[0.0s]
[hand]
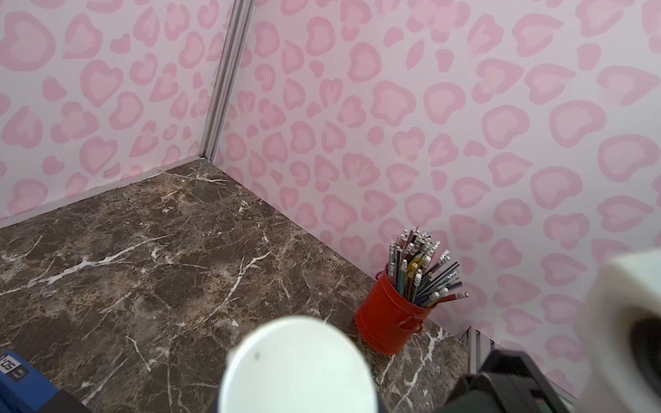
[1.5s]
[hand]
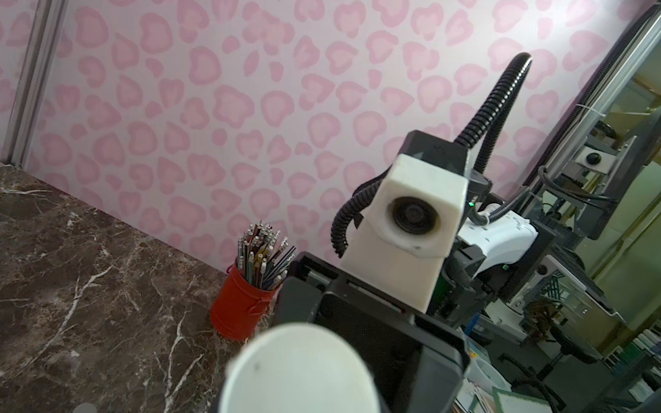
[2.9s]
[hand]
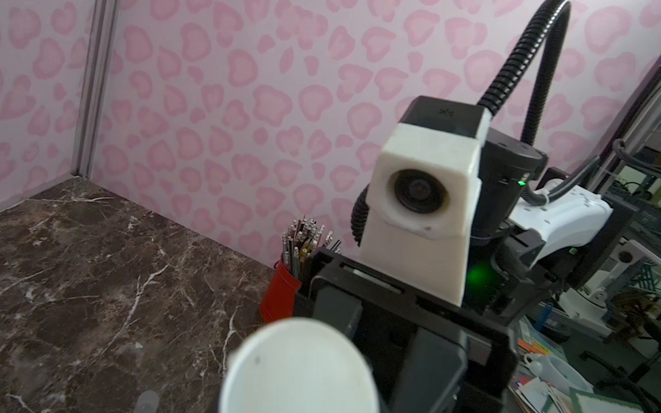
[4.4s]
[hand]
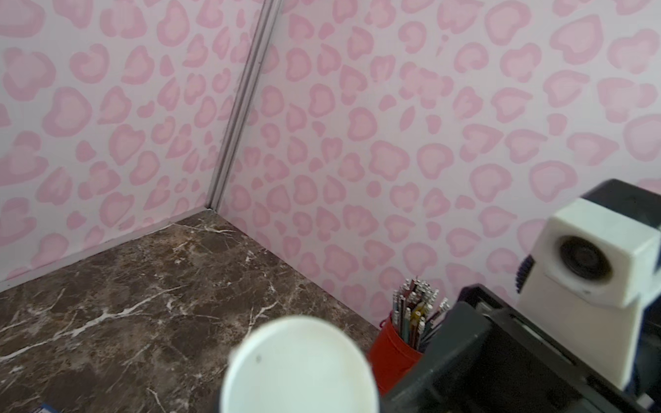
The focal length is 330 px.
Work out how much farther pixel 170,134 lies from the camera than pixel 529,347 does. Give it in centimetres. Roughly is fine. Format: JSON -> {"value_cm": 46}
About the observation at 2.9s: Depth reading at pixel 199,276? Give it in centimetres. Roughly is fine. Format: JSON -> {"value_cm": 63}
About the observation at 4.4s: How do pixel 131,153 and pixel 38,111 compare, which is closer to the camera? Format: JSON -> {"value": "pixel 38,111"}
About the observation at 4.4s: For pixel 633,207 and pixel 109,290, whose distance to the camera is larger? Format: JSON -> {"value": "pixel 109,290"}
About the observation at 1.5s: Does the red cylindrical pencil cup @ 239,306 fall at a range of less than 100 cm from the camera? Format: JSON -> {"value": true}
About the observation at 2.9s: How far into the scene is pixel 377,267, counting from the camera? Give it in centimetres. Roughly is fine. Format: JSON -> {"value_cm": 18}
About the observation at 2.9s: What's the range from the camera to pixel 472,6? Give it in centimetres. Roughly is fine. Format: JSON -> {"value_cm": 61}
